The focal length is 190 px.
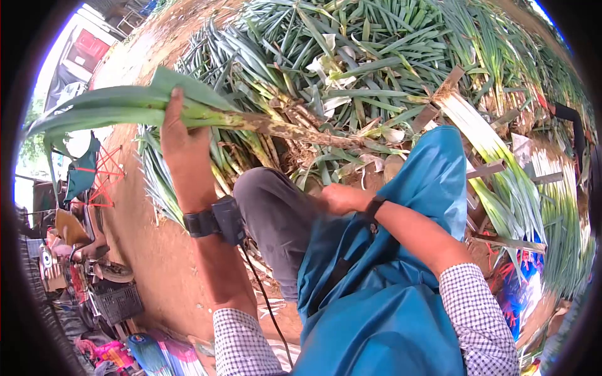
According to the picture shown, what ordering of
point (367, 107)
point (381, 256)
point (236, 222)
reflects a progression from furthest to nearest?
point (367, 107), point (381, 256), point (236, 222)

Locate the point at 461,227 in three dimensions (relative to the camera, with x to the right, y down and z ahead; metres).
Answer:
(0.338, 0.075, 0.329)

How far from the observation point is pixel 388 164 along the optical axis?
0.743 m

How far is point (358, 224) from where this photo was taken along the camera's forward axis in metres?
0.459

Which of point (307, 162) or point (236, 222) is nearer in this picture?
point (236, 222)

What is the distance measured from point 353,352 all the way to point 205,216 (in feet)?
0.887

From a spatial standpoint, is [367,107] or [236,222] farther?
[367,107]

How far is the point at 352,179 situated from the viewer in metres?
0.795

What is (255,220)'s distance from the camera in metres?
0.387

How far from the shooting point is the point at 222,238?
26.8cm

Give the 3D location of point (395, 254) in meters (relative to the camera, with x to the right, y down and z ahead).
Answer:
(0.193, 0.138, 0.394)

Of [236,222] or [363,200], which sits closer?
[236,222]

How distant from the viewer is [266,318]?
831 millimetres

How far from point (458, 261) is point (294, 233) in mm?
323

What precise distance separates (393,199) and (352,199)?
10.0 cm

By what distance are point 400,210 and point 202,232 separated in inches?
13.56

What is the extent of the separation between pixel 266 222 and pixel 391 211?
0.249 meters

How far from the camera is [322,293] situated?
392mm

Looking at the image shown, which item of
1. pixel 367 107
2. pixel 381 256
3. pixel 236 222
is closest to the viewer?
pixel 236 222

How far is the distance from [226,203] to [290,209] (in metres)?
0.184

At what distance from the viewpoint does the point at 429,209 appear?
1.134 ft

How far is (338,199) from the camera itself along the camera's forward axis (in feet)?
1.402

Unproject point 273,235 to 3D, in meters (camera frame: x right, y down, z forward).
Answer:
(-0.076, 0.085, 0.386)
